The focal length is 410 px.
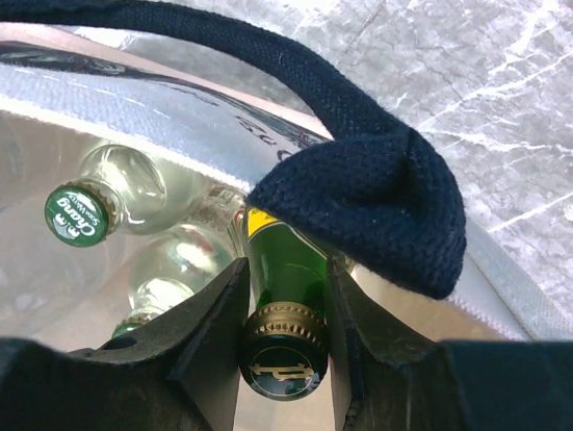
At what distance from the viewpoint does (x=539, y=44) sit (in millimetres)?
273

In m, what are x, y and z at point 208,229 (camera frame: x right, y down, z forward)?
(-0.047, 0.008, 0.248)

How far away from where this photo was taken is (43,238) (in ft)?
0.68

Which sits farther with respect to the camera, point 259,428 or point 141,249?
point 141,249

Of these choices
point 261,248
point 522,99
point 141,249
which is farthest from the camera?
point 522,99

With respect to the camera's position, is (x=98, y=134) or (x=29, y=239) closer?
(x=98, y=134)

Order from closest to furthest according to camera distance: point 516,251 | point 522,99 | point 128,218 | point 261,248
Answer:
point 261,248 → point 128,218 → point 522,99 → point 516,251

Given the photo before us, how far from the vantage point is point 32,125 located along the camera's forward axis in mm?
202

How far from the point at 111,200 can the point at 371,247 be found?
0.14 metres

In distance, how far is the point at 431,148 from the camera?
8.1cm

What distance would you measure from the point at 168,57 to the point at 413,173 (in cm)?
28.1

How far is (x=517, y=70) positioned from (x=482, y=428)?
0.32 meters

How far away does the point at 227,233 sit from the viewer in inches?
10.10

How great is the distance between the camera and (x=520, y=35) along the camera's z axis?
0.895 ft

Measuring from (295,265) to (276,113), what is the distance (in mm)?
179

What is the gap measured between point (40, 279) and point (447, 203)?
0.20m

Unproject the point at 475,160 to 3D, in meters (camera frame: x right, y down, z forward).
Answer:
(0.145, -0.042, 0.307)

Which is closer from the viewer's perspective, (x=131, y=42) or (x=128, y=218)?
(x=128, y=218)

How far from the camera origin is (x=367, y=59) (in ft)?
0.95

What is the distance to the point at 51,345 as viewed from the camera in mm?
258

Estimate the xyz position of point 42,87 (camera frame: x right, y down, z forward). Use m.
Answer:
(-0.046, -0.024, 0.079)

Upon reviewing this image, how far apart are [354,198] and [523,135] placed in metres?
0.28

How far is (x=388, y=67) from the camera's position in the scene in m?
0.29
